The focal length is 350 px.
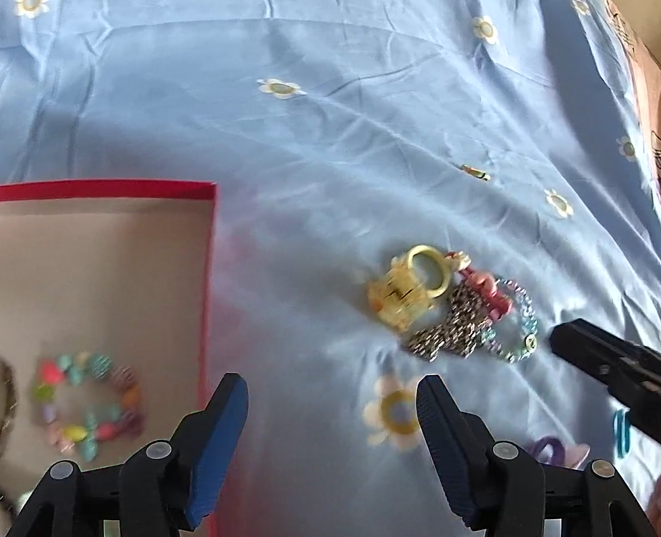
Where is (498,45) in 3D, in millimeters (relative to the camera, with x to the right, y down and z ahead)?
(247, -339, 410)

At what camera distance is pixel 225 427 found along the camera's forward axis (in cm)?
8.7

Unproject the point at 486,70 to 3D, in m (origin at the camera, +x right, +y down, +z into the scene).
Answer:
(0.225, -0.292, 0.423)

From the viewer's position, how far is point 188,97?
0.934 ft

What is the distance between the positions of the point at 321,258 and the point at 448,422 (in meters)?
0.155

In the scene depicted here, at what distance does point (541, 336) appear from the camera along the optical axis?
0.231 meters

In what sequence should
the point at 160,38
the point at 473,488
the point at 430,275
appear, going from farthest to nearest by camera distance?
the point at 160,38 > the point at 430,275 > the point at 473,488

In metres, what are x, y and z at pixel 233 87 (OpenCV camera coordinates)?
(-0.095, -0.179, 0.307)

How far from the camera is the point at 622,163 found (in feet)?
1.430

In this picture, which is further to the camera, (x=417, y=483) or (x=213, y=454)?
(x=417, y=483)

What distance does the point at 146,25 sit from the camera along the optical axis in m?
0.290

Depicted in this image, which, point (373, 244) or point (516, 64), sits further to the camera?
point (516, 64)

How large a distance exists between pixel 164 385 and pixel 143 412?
1.8 centimetres

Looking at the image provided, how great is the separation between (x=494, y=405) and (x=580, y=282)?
0.568ft

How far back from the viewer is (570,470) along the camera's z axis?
2.47 inches

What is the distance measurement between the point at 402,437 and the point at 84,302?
0.194 m

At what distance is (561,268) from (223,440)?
0.310 meters

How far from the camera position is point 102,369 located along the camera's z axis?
0.146 m

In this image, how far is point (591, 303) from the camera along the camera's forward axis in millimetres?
266

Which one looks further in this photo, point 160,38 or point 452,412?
point 160,38

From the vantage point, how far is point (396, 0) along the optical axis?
1.206ft

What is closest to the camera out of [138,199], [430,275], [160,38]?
[138,199]

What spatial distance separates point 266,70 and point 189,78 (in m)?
0.083
